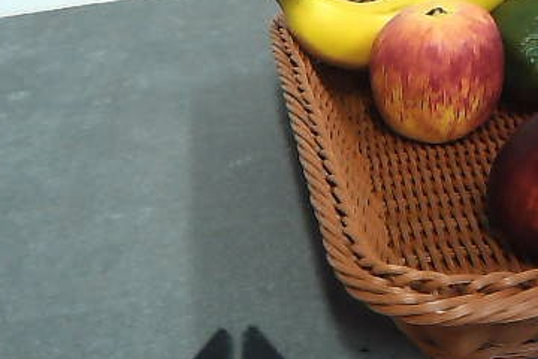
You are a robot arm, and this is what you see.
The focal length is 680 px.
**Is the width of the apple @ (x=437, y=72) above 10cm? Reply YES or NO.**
NO.

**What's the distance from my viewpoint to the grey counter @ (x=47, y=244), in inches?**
About 14.3in.

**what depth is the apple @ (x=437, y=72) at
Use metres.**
0.342m or so.

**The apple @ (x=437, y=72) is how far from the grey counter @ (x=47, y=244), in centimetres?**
Roughly 22.1cm in a straight line.

